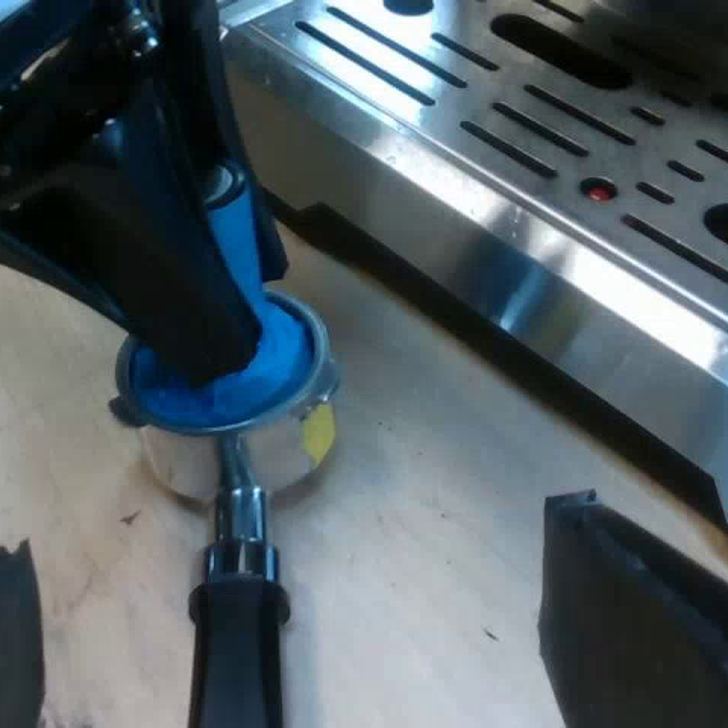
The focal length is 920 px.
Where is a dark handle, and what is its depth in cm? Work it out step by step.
Location: (235, 651)
Opposite edges: (194, 652), (278, 652)
Size in pixels = 278 - 194 = 84 px
Actual size ≈ 2.0 cm
Depth = focal length · actual size / size in pixels = 920 · 2.0 / 84 = 21.9 cm
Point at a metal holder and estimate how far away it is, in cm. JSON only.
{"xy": [232, 448], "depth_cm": 24.3}
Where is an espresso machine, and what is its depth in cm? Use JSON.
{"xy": [564, 229], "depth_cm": 26.4}
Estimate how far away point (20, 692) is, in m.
0.102
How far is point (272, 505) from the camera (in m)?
0.271
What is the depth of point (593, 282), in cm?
25.5
